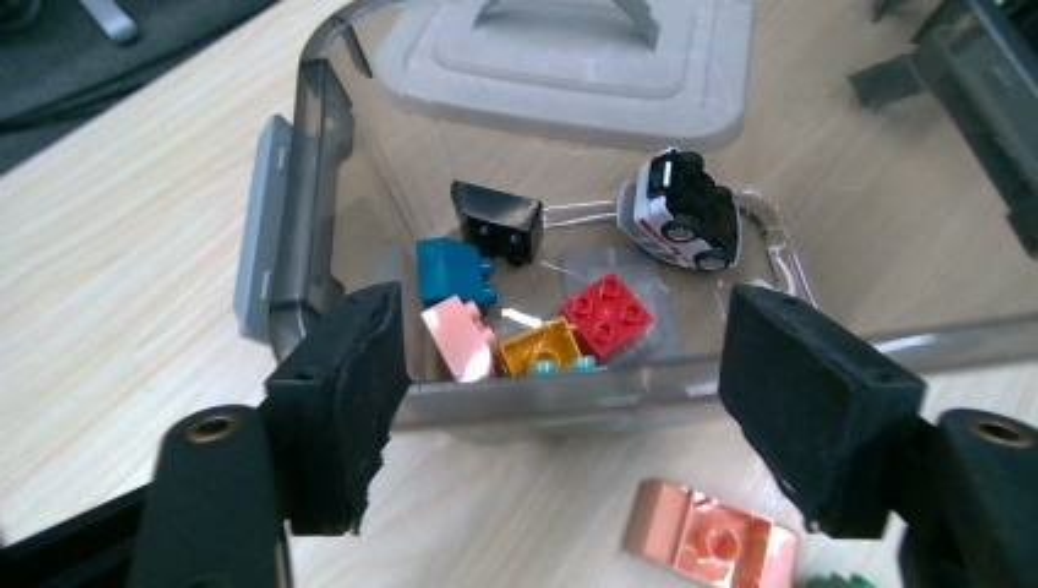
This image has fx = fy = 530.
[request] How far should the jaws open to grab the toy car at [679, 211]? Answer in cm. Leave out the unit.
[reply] 6.3
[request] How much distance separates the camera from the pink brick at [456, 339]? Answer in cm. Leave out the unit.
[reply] 23.6
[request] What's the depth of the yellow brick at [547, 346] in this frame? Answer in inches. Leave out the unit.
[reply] 9.7
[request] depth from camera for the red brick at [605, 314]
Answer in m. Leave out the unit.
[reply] 0.249
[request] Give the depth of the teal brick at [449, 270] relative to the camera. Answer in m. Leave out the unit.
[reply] 0.253
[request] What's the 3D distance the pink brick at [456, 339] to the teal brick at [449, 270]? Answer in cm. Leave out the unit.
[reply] 3.6
